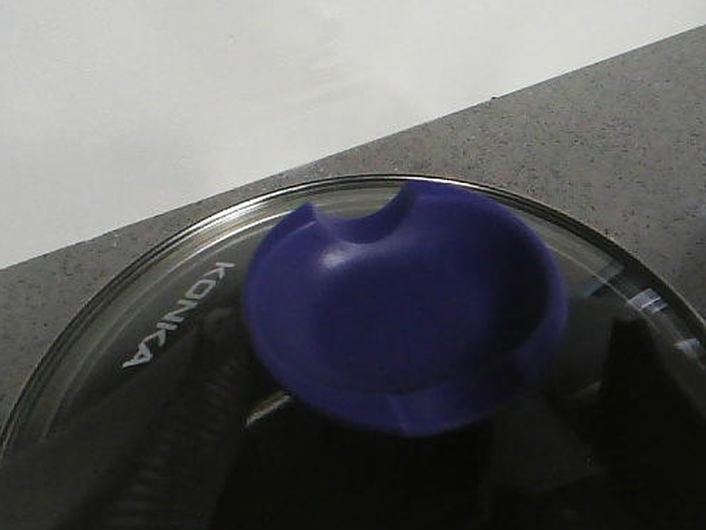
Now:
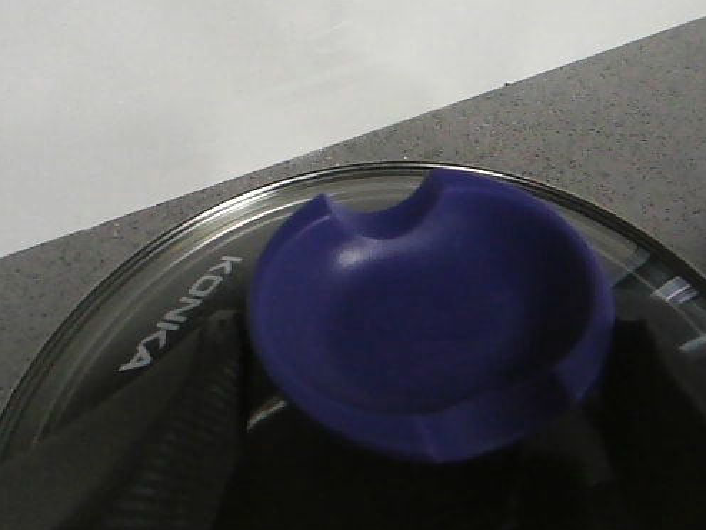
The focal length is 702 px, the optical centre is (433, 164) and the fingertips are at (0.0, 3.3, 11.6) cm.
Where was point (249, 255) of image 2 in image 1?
[241, 260]
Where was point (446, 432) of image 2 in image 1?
[417, 410]
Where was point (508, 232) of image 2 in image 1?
[476, 237]
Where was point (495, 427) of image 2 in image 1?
[461, 407]
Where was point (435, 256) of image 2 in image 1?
[411, 259]
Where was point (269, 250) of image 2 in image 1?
[259, 254]
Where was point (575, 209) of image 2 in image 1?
[545, 217]
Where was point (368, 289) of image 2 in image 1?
[350, 288]
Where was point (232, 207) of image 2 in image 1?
[225, 217]
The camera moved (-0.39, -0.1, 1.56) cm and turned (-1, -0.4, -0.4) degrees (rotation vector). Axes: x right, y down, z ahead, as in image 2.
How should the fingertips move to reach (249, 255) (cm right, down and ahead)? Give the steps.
In image 1: (241, 260)
Lens distortion: small
With the camera's turn undone = (241, 260) rotated by (1, 0.4, 0.4) degrees = (246, 246)
Parallax in y = 246 - 255 = -9 px, too small to triangulate
Estimated depth ≈ 18.1 cm
Right of the camera = (x - centre x) · depth / focal length = (249 - 433) · 18.1 / 702 = -4.7 cm
Down from the camera = (y - centre y) · depth / focal length = (255 - 164) · 18.1 / 702 = 2.3 cm
From the fingertips = (right, down, depth) - fingertips = (-4.7, 2.3, 18.1) - (0.0, 3.3, 11.6) = (-4.7, -1.0, 6.5) cm
If I closed now, would that point be between the fingertips? no
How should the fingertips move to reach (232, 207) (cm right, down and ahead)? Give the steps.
In image 1: (225, 217)
Lens distortion: small
With the camera's turn undone = (225, 217) rotated by (1, 0.4, 0.4) degrees = (230, 203)
Parallax in y = 203 - 207 = -4 px, too small to triangulate
Estimated depth ≈ 19.6 cm
Right of the camera = (x - centre x) · depth / focal length = (232 - 433) · 19.6 / 702 = -5.6 cm
Down from the camera = (y - centre y) · depth / focal length = (207 - 164) · 19.6 / 702 = 1.2 cm
From the fingertips = (right, down, depth) - fingertips = (-5.6, 1.2, 19.6) - (0.0, 3.3, 11.6) = (-5.6, -2.1, 8.0) cm
If I closed now, would that point be between the fingertips? no
